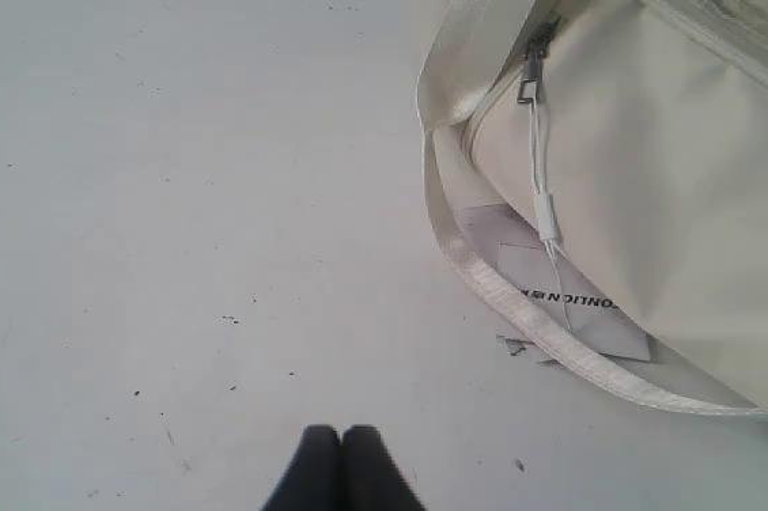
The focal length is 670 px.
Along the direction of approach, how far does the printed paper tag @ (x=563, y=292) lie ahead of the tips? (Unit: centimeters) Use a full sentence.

In the pointing direction, the distance still to close between the jaws and the printed paper tag @ (x=563, y=292) is 19.1 cm.

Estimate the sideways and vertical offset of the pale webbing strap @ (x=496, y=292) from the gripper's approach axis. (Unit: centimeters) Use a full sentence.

To center the pale webbing strap @ (x=496, y=292) on the tool axis, the gripper moves 7.4 cm right and 3.5 cm down.

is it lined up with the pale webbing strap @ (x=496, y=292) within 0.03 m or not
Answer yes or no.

No.

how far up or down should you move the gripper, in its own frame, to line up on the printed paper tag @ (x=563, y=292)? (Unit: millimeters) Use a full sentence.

The up/down move of the end effector in its own frame that lines it up with the printed paper tag @ (x=563, y=292) is 36 mm down.

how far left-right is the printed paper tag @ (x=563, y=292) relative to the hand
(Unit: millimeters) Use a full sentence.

The off-center distance of the printed paper tag @ (x=563, y=292) from the gripper centerline is 106 mm right.

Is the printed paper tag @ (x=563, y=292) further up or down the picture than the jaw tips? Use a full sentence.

In the picture, the printed paper tag @ (x=563, y=292) appears further up.

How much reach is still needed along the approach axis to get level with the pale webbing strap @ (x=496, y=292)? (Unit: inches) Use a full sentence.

Only counting the approach direction, the pale webbing strap @ (x=496, y=292) is forward of the fingertip plane by 7.4 in.

